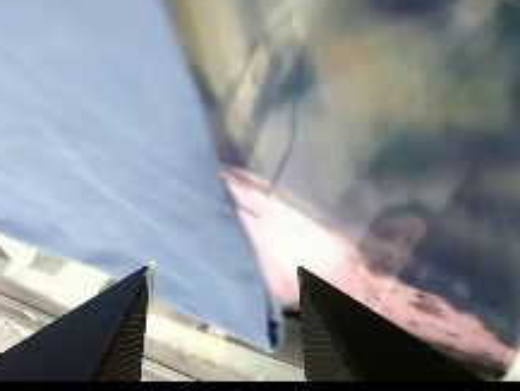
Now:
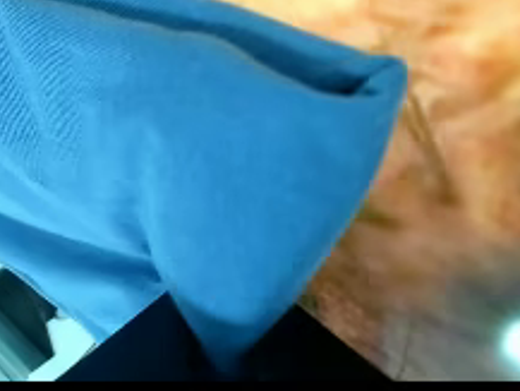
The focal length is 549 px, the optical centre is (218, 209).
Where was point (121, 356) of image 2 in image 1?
on the gripper
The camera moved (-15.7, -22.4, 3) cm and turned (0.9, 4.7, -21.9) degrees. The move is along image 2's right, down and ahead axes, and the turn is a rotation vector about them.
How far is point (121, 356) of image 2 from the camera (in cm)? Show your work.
Same point in image 1: it moves with the camera, so can't triangulate
Depth ≈ 13.0 cm
